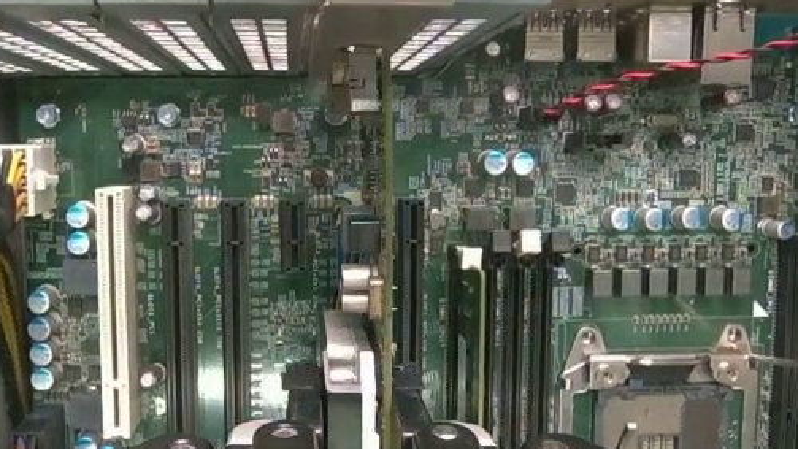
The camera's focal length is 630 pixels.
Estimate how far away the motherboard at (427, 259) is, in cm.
23.1
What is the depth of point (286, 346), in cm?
22.5
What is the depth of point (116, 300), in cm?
21.0
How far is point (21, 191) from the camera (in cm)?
19.4
